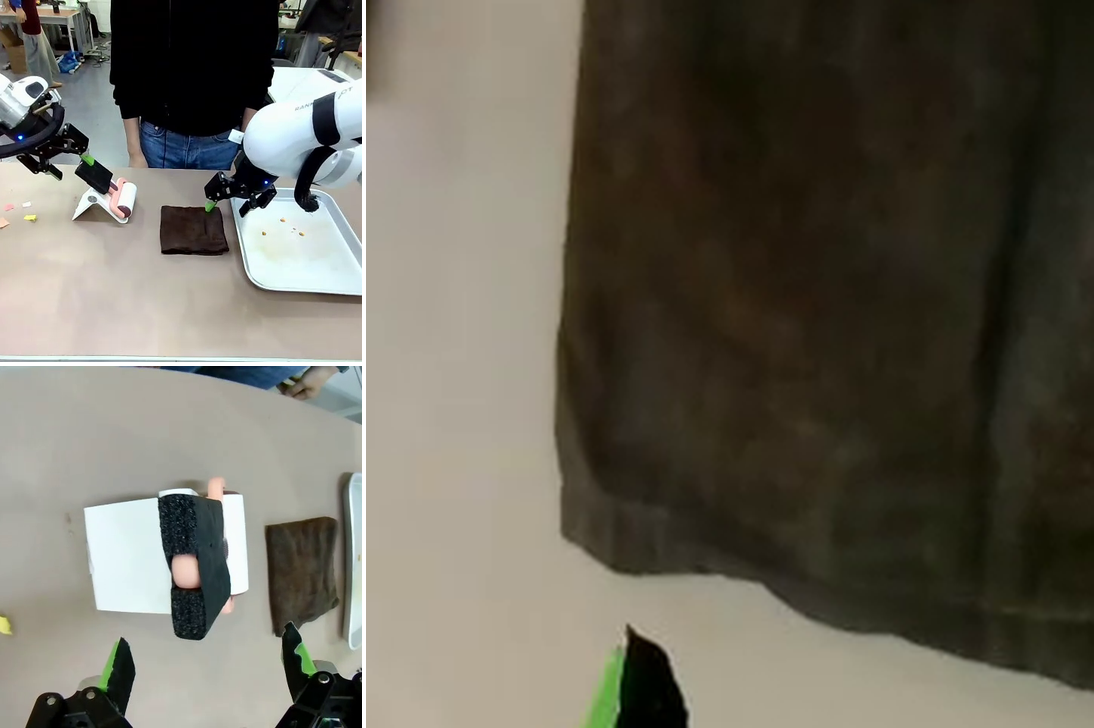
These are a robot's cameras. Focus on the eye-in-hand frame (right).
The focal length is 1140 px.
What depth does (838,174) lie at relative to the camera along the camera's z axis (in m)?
0.239

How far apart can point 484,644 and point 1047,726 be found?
17.3 cm

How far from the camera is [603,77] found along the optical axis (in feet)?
0.886

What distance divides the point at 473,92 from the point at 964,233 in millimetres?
145

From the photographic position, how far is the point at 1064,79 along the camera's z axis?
21.0 cm

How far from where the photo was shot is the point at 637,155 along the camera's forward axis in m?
0.266

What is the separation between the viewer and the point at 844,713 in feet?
0.902

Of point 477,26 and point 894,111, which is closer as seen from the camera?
point 894,111

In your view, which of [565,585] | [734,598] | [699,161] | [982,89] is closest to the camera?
[982,89]

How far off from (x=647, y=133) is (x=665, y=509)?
0.292ft

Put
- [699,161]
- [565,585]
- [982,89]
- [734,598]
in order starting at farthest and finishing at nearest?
[565,585], [734,598], [699,161], [982,89]

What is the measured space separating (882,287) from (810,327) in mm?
20

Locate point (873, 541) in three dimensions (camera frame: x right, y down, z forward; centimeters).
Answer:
(3.0, 3.9, 24.7)

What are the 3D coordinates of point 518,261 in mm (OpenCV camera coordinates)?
(-57, -26, 301)

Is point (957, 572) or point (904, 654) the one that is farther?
point (904, 654)

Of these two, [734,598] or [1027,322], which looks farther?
[734,598]

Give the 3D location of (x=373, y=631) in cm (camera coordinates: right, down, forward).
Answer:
(-12.1, 8.9, 36.7)

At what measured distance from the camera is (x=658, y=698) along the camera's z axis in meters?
0.139

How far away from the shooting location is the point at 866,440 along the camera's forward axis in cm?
24.5

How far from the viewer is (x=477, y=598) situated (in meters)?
0.335

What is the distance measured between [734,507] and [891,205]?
80 millimetres

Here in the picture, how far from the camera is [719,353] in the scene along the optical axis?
262 mm

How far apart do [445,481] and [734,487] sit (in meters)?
0.109
